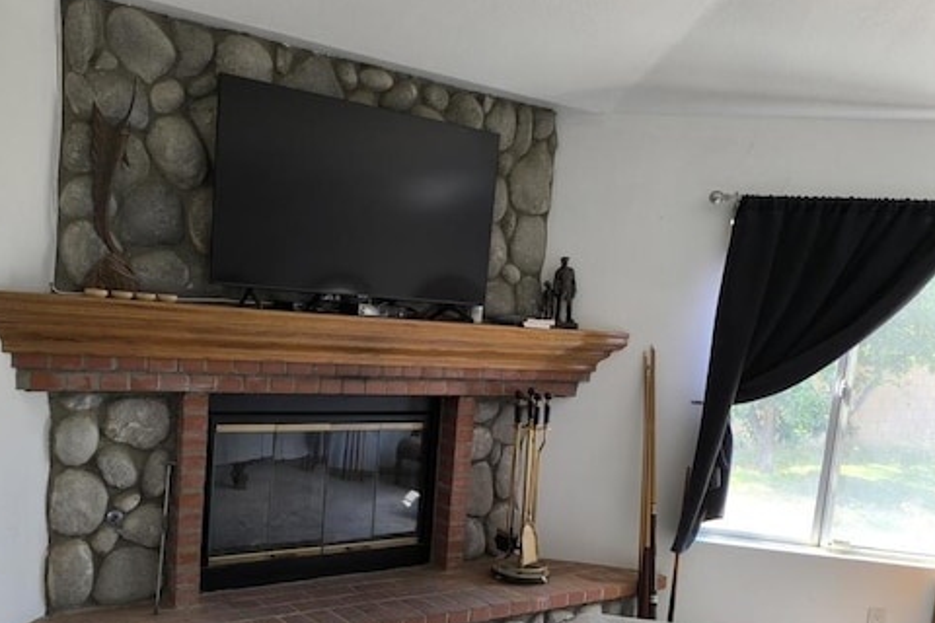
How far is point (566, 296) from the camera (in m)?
3.699
